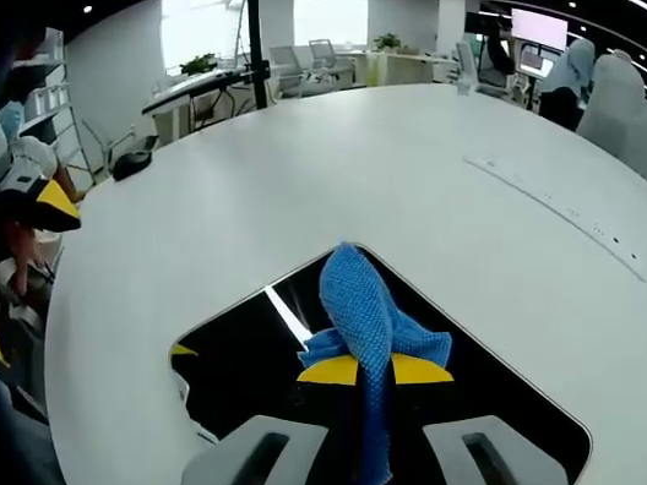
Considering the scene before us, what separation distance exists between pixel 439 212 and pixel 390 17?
19.656 ft

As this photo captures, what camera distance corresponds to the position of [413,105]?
49.1 centimetres

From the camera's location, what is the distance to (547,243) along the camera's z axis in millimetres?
172

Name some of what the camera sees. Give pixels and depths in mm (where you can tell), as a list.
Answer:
- mirror (248, 357)
- cloth (365, 321): 107 mm
- thin strip (556, 213): 199 mm
- big round white table (469, 222): 203 mm

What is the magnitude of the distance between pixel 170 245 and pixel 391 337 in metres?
0.217

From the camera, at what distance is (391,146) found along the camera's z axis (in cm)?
32.6

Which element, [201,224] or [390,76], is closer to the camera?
[201,224]

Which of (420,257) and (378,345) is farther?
(420,257)

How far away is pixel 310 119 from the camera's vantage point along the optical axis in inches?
17.43

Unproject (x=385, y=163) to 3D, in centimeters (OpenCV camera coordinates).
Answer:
(7.1, -9.4, 28.9)

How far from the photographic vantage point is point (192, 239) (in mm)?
223

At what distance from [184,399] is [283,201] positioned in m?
0.193

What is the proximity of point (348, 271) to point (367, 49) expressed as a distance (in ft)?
17.441

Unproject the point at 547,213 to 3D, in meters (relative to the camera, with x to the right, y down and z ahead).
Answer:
(0.239, -0.031, 0.201)

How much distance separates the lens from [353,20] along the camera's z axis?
3625mm

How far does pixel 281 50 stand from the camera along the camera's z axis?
222.3cm

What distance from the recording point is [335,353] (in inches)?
4.77

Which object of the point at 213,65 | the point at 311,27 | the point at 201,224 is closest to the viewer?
the point at 201,224
